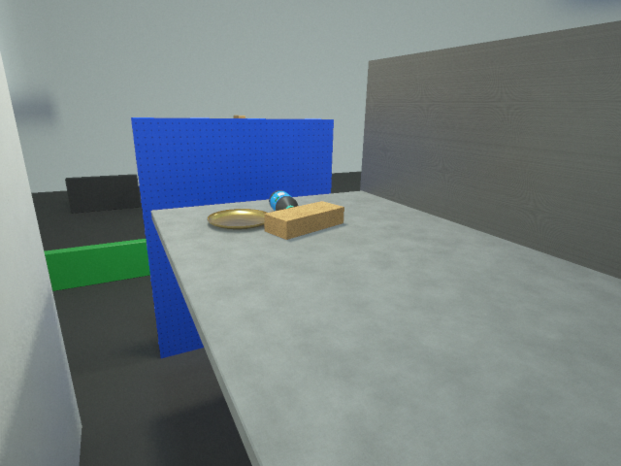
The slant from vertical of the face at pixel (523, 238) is 0°.
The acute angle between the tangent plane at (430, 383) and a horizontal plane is 0°.
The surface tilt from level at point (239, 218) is 0°.
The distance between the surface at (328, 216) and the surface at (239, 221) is 25.4cm.
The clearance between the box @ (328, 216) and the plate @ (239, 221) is 1.9cm.
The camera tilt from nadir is 72°.
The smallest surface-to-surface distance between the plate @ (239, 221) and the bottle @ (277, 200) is 1.9cm.
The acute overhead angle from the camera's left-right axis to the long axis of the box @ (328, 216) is 45°.
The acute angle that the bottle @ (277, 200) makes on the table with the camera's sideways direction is 71°.
